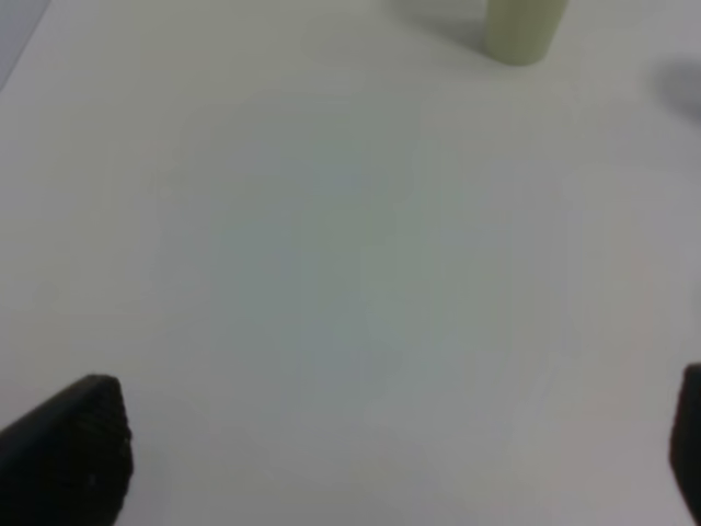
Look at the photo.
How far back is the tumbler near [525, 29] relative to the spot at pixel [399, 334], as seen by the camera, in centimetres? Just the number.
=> 11.7
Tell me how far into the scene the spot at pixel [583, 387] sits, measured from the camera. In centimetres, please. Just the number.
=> 31.9
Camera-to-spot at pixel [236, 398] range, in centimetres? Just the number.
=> 31.2
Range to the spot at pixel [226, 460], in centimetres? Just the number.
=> 29.3
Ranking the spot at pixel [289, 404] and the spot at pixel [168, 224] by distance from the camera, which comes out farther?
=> spot at pixel [168, 224]
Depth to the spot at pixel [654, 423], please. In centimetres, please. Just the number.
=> 30.8
